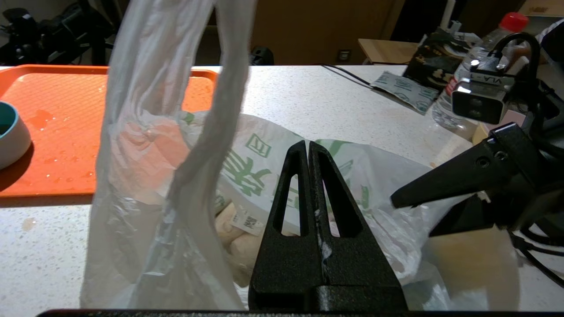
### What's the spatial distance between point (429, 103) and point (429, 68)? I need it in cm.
8.4 cm

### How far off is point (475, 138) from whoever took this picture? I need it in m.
0.559 m

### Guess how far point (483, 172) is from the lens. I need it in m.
0.207 m

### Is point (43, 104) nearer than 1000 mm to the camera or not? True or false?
true

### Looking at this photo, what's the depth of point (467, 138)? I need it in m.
0.569 m

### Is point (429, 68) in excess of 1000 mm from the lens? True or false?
false

